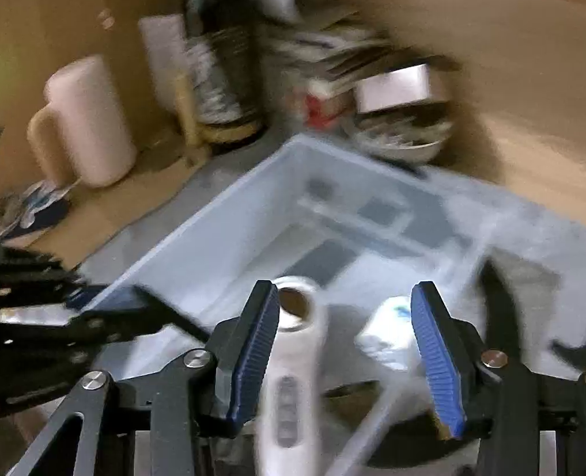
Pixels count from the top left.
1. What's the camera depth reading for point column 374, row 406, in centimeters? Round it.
19cm
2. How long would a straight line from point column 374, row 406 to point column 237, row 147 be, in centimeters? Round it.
27cm
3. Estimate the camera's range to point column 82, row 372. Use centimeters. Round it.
14cm
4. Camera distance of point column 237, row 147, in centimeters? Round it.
35cm
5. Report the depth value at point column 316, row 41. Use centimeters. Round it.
30cm
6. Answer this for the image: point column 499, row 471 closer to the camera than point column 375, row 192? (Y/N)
Y
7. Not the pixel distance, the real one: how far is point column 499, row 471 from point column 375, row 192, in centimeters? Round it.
22cm
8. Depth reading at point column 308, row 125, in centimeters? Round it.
36cm
